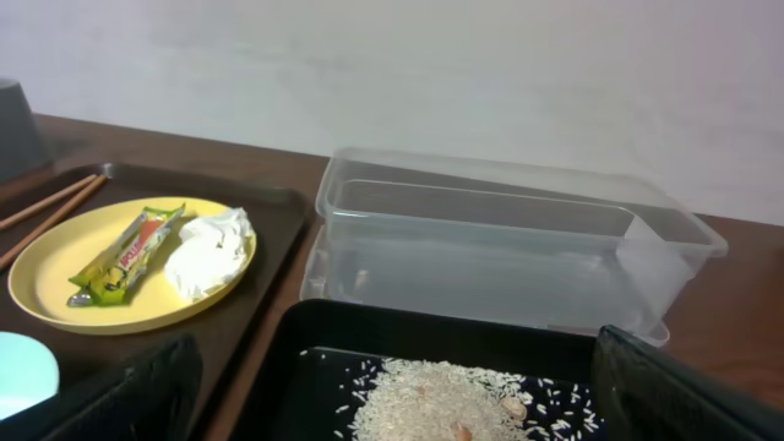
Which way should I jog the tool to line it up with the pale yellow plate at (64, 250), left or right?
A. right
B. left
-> B
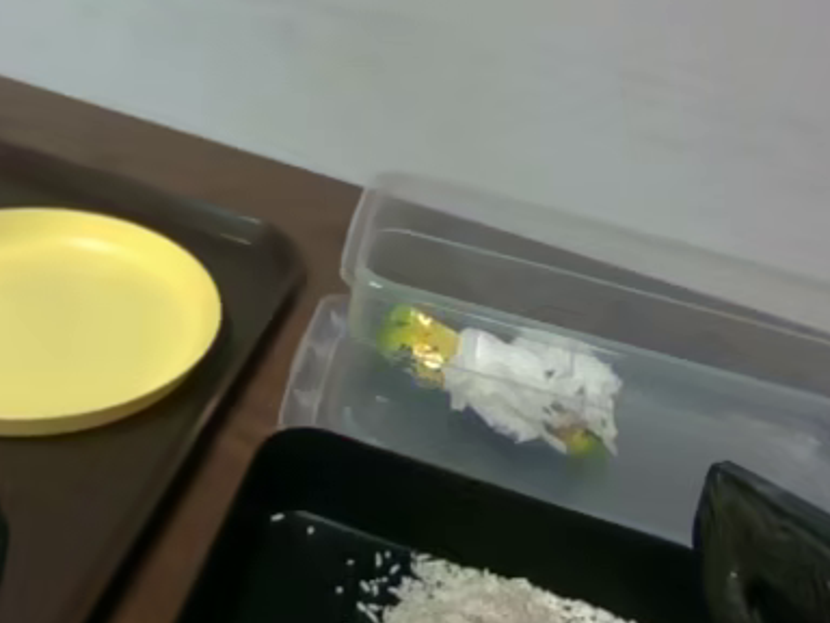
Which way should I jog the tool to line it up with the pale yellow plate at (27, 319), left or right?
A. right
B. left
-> B
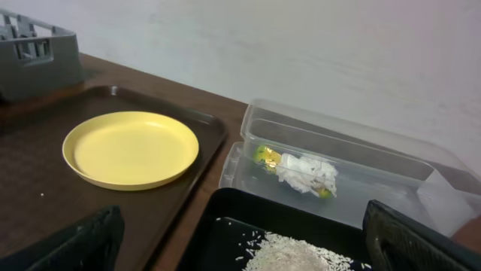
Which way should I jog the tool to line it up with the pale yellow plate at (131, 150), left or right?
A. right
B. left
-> B
